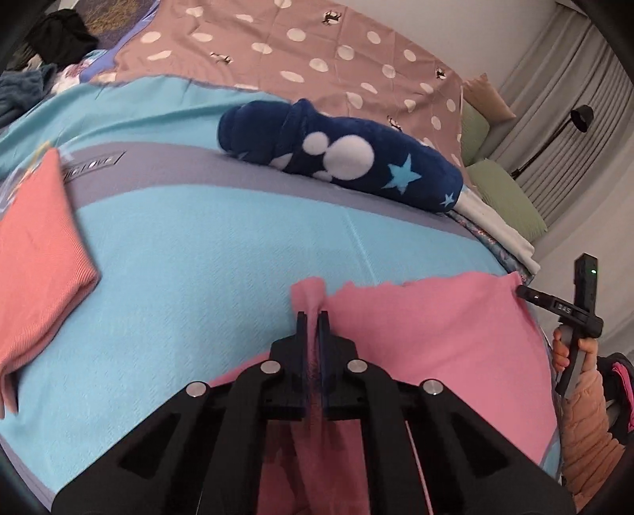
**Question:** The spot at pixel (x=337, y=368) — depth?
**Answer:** Around 84 millimetres

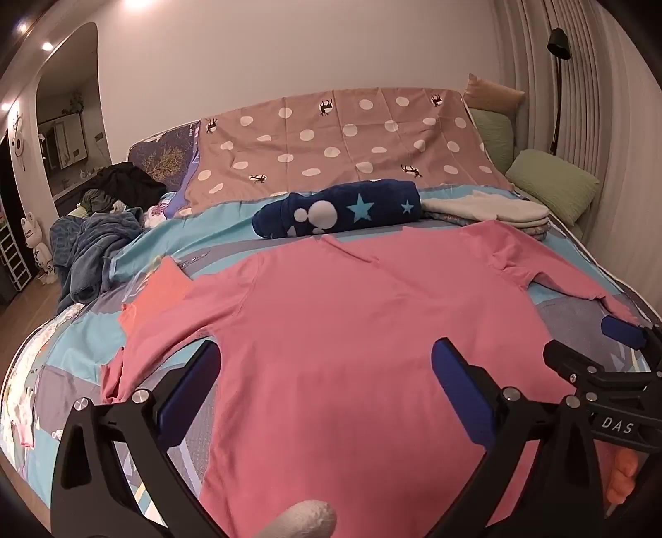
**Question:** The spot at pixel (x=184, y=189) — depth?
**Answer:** Around 973 millimetres

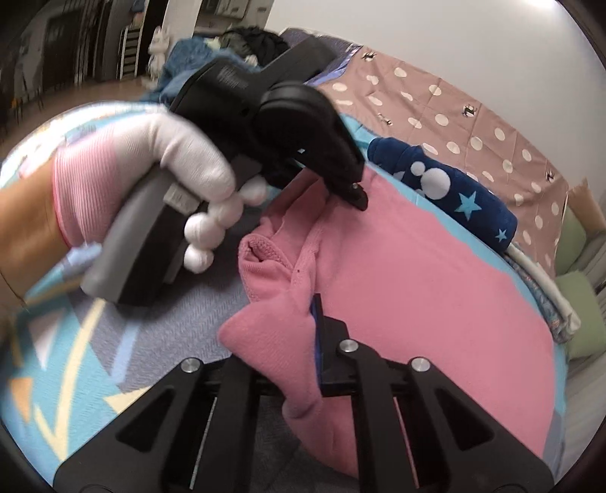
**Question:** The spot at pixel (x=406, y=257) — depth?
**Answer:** Around 194 millimetres

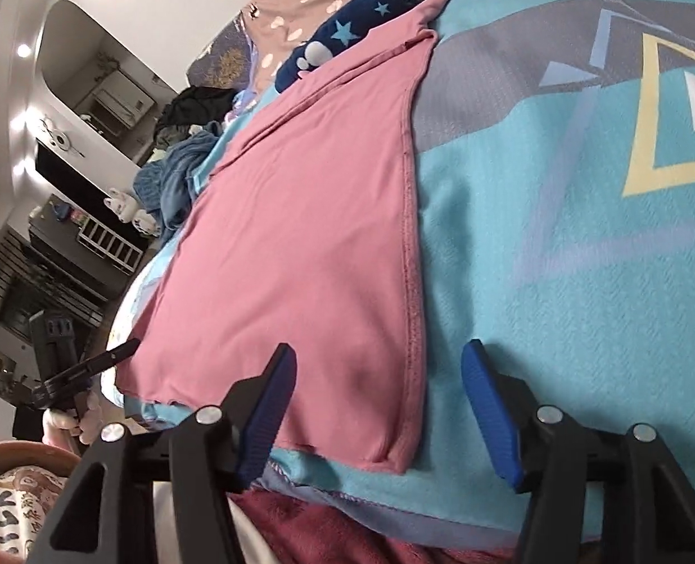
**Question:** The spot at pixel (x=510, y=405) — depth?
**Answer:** Around 77 millimetres

